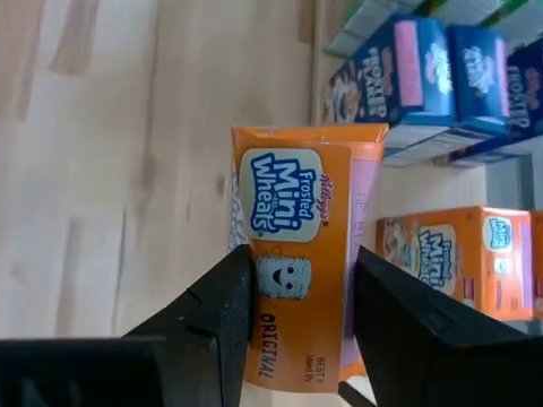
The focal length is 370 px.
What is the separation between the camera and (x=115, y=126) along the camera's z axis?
33.3 centimetres

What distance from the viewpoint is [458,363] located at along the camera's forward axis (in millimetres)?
53

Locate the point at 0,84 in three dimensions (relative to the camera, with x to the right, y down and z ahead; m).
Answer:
(-0.232, -0.102, 0.311)

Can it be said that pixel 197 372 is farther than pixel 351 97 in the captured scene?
No

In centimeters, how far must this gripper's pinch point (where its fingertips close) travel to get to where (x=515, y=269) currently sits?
18.6

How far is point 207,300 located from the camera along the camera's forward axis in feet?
0.23

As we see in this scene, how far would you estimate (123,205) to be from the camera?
0.33 metres

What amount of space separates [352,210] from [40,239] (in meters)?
0.31

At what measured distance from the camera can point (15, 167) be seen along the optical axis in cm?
30.8

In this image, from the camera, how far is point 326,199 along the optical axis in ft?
0.29

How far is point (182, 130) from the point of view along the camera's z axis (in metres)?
0.35

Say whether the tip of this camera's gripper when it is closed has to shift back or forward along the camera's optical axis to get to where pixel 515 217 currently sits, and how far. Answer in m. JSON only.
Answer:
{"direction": "forward", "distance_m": 0.125}

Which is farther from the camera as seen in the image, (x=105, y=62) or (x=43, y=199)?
(x=105, y=62)

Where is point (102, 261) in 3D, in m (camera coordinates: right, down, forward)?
(-0.146, 0.050, 0.318)

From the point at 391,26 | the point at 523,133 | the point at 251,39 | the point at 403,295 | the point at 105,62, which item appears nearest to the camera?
the point at 403,295

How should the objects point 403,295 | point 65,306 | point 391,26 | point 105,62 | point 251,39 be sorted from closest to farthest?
point 403,295 → point 391,26 → point 65,306 → point 105,62 → point 251,39

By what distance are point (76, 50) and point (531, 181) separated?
69.37 inches

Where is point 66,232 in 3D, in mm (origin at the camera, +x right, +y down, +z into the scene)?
(-175, 25, 313)

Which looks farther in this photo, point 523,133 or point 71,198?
point 71,198

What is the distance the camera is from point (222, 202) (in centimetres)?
35.2

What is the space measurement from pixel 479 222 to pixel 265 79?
0.25 metres

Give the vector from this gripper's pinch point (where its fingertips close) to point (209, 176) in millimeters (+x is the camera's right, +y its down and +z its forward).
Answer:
(-70, -43, 242)

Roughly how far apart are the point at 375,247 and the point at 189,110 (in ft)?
0.71

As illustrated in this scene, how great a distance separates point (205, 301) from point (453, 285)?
0.22 metres

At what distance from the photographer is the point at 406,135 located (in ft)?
0.81

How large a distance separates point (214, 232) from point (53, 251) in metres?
0.14

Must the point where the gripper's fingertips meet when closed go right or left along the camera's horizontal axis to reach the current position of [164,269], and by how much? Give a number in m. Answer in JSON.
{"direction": "left", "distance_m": 0.107}
